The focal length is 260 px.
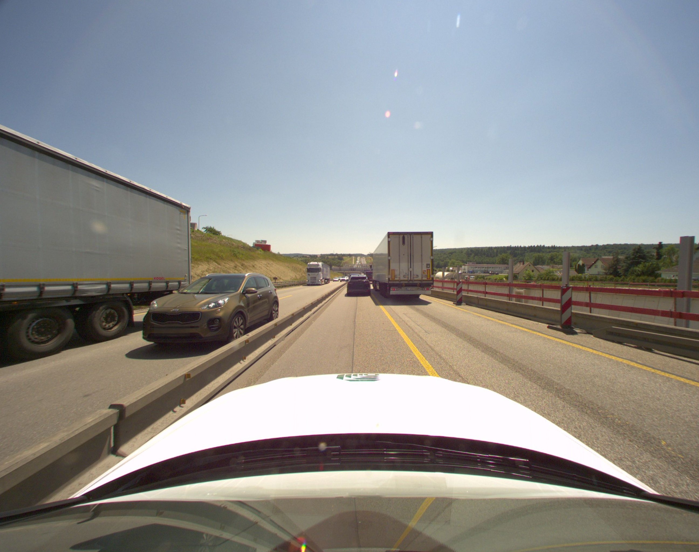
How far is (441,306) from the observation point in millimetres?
12792

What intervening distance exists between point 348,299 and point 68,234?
12.8 meters

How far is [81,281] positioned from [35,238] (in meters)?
1.11

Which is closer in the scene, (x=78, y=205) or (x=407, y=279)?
(x=78, y=205)

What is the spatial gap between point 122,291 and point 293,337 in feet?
14.5

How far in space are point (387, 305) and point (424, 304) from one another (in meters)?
2.08

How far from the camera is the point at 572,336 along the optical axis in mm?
6331

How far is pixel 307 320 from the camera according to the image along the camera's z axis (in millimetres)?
8764

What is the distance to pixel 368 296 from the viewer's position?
18.4 meters

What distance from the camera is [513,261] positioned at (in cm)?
1884

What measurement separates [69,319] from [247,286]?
3.60m

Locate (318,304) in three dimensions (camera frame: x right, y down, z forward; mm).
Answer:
(-1616, 1349, 11665)

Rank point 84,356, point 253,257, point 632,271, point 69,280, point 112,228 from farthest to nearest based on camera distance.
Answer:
point 632,271 → point 253,257 → point 112,228 → point 69,280 → point 84,356

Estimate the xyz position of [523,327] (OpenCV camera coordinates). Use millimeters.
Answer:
(4726, 1478, 7333)

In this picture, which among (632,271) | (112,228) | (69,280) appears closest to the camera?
(69,280)

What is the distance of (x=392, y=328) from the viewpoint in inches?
292

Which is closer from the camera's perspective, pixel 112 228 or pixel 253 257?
pixel 112 228

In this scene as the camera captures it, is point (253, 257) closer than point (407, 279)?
No

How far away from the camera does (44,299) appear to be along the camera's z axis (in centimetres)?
491

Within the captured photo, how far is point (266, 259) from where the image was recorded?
5998 cm

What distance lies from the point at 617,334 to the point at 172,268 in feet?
39.5

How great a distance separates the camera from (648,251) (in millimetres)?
73015

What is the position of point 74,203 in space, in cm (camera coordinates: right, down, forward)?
(-589, -146, 550)
